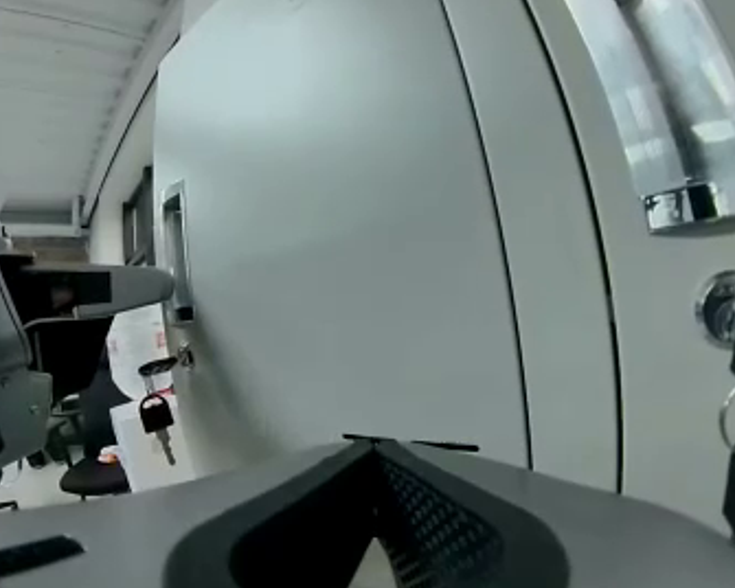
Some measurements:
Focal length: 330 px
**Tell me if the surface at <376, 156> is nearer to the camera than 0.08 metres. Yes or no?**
no

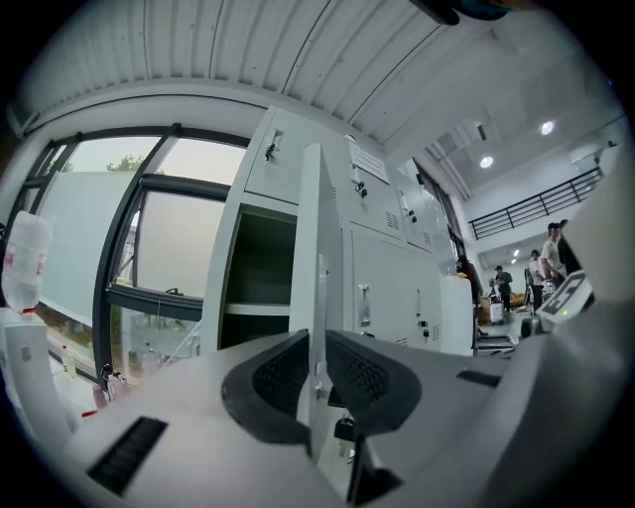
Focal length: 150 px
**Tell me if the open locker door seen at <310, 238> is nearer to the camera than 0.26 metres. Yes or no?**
yes

